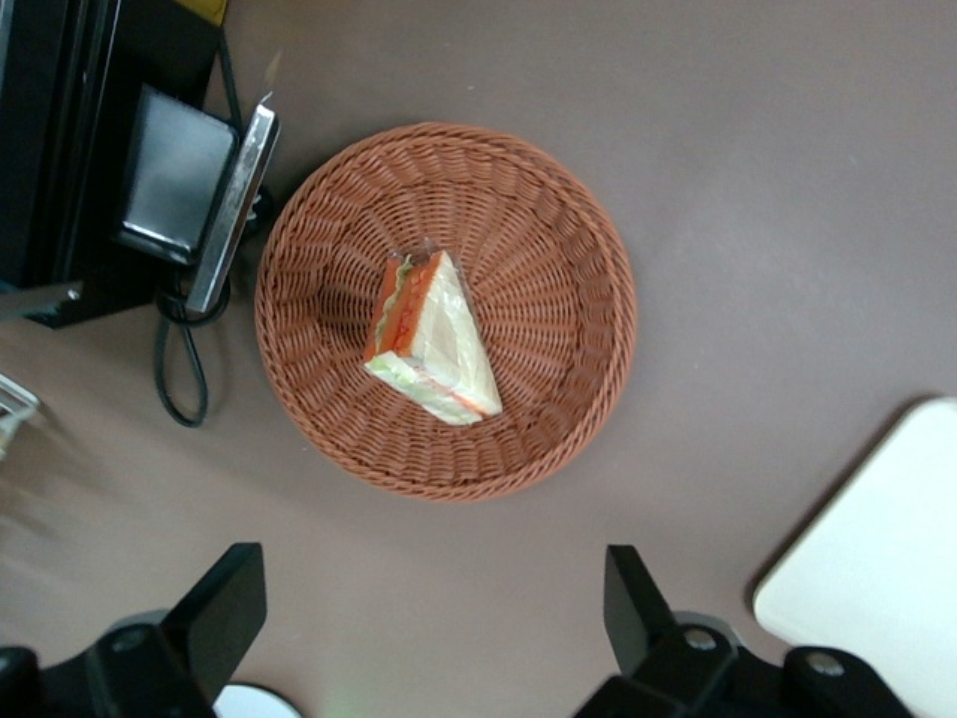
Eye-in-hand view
Hit the tray seen at [882, 584] from its left side, as seen in the image: would it move toward the picture's middle?
A) no B) yes

A

If this photo were rotated 90 degrees counterclockwise, would the tray seen at [882, 584] end up nearer the bottom or top?
A) bottom B) top

B

